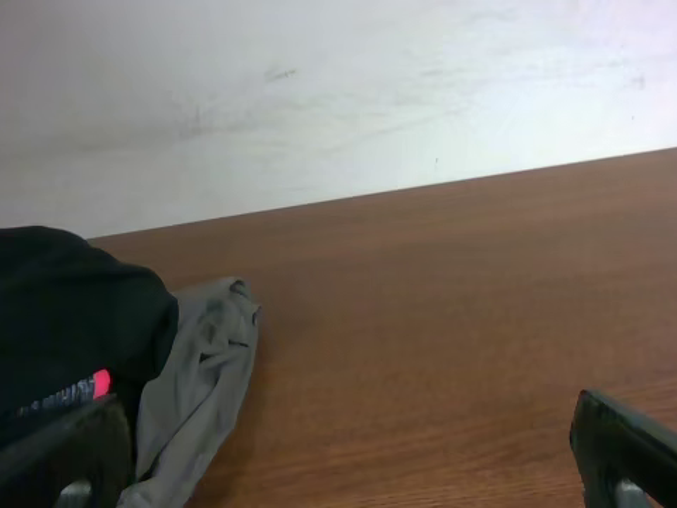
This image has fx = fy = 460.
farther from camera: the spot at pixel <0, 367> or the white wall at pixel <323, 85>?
white wall at pixel <323, 85>
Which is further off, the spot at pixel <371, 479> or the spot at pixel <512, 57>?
spot at pixel <512, 57>
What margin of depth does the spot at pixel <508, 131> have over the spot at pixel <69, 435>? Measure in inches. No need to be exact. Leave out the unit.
20
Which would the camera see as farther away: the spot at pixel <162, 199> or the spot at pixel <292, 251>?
spot at pixel <162, 199>
